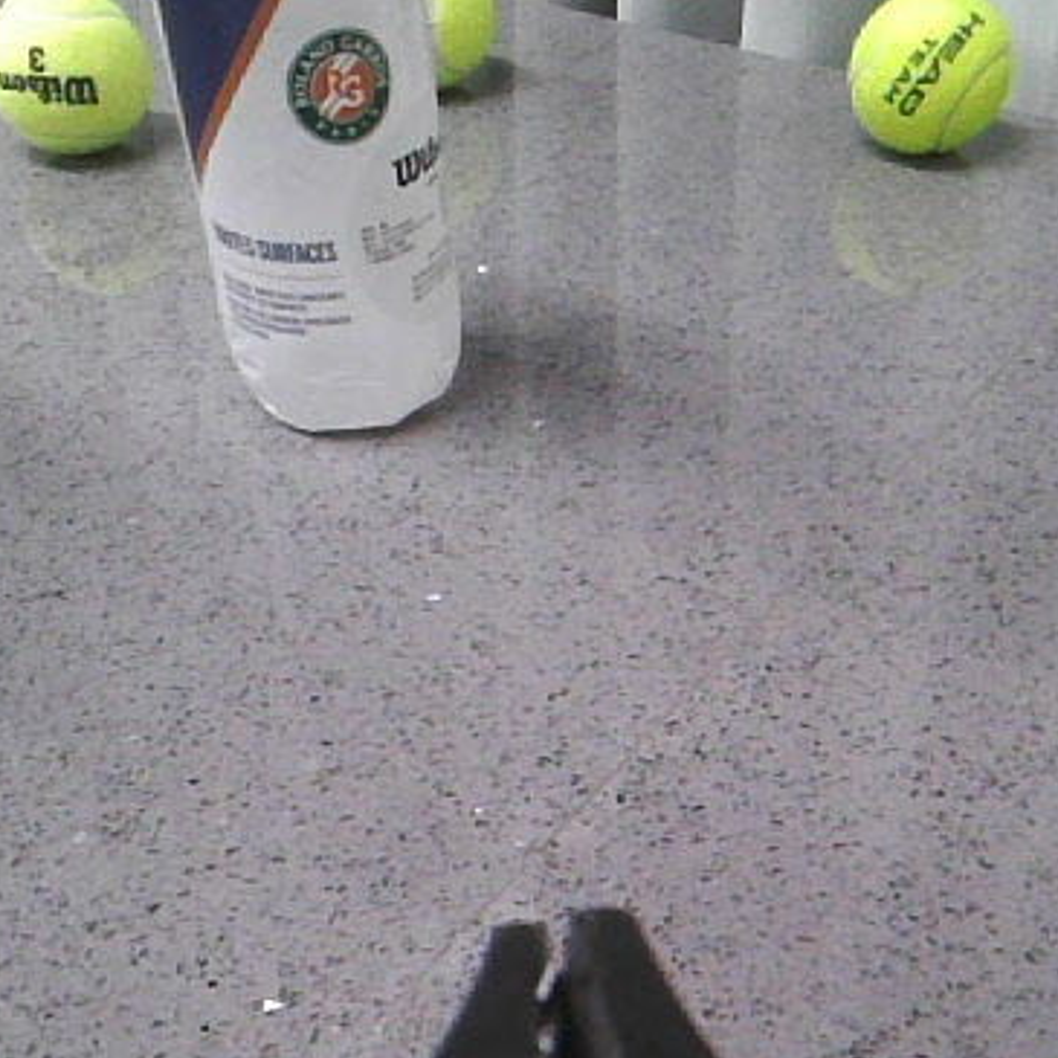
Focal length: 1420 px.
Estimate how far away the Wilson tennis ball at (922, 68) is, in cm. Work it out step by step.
Actual size ≈ 6.5 cm
Endpoints: (847, 68), (1013, 68)
Size in the image = 1013 - 847 = 166 px
Depth = focal length * actual size / size in the image = 1420 * 6.5 / 166 = 55.6 cm
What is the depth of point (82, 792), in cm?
33.7
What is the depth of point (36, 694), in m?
0.362
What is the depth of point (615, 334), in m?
0.500
